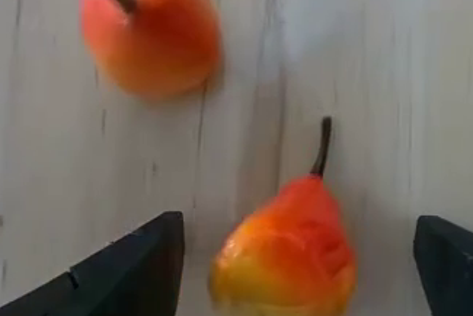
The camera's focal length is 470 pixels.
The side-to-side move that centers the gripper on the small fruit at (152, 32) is 30 mm left.
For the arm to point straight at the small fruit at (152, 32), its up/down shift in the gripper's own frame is 48 mm up.
